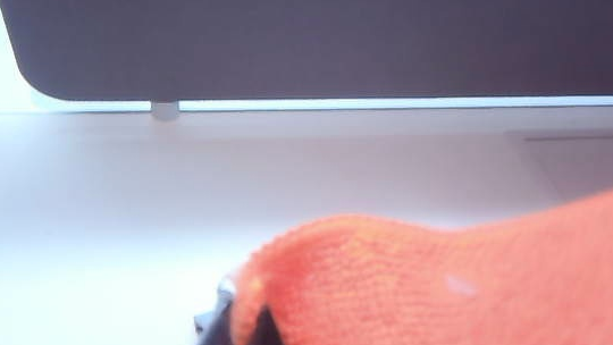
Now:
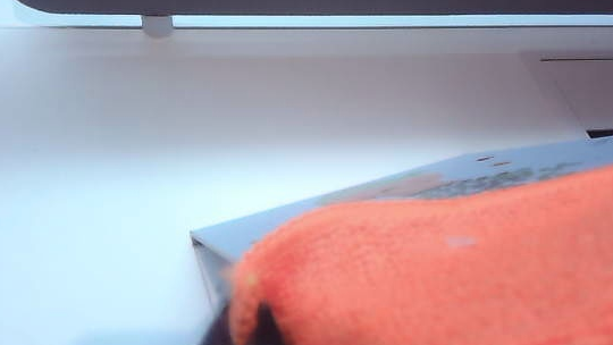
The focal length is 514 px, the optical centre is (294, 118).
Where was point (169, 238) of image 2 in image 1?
[176, 322]
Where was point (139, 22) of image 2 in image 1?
[148, 106]
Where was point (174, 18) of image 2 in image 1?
[181, 103]
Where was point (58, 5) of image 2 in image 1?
[73, 93]
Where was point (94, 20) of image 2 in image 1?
[105, 105]
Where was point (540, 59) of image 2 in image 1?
[525, 139]
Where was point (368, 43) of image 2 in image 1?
[363, 125]
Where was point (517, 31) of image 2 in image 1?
[501, 112]
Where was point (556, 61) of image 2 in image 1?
[540, 141]
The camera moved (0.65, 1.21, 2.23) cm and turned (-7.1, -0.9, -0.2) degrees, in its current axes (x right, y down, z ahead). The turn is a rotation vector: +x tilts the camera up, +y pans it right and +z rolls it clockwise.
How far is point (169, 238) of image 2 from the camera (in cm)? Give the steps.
In image 1: (176, 322)
Lens distortion: small
Corrected for the turn = (176, 322) rotated by (7.1, 0.9, 0.2) degrees = (188, 250)
Parallax in x = 188 - 169 = 19 px
Pixels from centre = 188 - 294 = -106 px
Depth = (focal length * move right - pixels from centre * move ahead) / parallax = (514 * 0.65 - (-106) * 2.23) / 19 = (334.1 - (-236.38)) / 19 = 570.48 / 19 = 30.0 cm
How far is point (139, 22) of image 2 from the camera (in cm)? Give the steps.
In image 1: (148, 106)
Lens distortion: small
Corrected for the turn = (148, 106) rotated by (7.1, 0.9, 0.2) degrees = (155, 41)
Parallax in y = 41 - 22 = 19 px
Pixels from centre = 41 - 118 = -77 px
Depth = (focal length * move down - pixels from centre * move ahead) / parallax = (514 * 1.21 - (-77) * 2.23) / 19 = (621.94 - (-171.71)) / 19 = 793.65 / 19 = 41.8 cm
